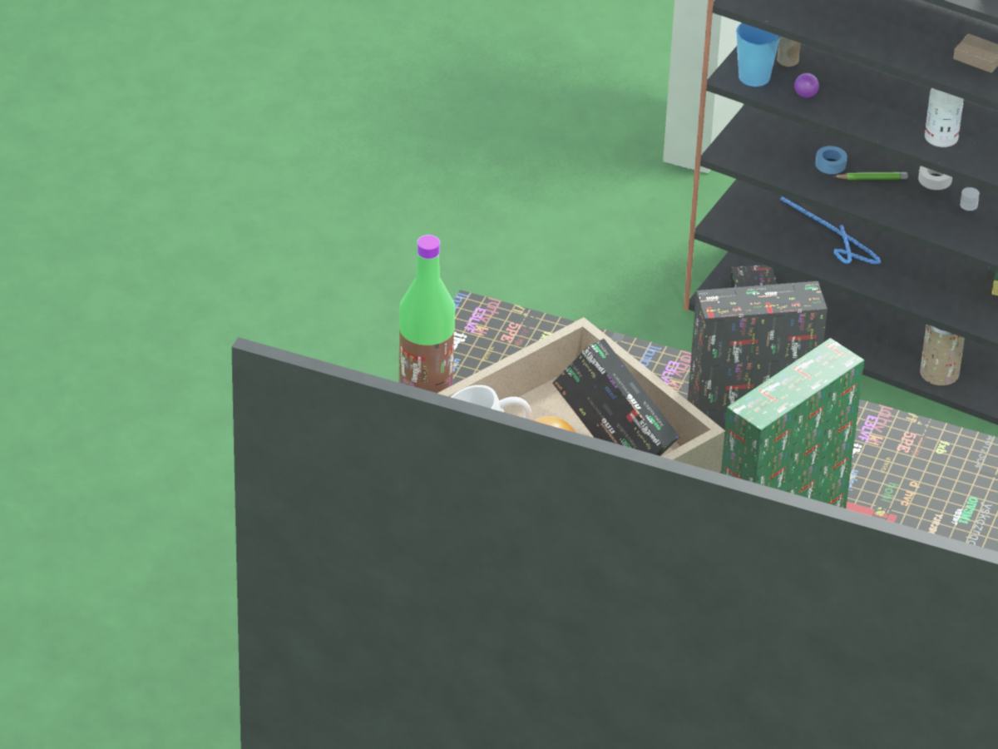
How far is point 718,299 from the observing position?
17.200 feet

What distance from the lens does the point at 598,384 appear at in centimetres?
524.2

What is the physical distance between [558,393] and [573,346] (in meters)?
0.070

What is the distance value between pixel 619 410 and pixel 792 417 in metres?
0.322

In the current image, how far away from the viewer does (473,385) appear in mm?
5269

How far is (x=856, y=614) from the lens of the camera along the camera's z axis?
4.609 m

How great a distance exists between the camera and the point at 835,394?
5051 mm

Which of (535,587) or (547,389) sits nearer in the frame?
(535,587)

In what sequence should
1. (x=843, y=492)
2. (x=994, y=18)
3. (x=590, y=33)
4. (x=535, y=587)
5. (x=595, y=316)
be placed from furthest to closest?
(x=590, y=33) → (x=595, y=316) → (x=994, y=18) → (x=843, y=492) → (x=535, y=587)

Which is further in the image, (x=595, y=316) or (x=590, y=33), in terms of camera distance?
(x=590, y=33)

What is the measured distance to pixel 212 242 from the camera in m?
6.738

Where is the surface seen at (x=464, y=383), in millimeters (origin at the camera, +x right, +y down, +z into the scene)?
(-48, 12, 5315)

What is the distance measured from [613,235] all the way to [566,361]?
4.507ft

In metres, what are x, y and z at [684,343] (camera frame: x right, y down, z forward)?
(0.318, -0.053, 6.572)

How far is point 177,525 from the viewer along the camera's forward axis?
6.199m

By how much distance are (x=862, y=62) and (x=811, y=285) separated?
37.29 inches

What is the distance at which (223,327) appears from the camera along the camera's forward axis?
6.568 meters
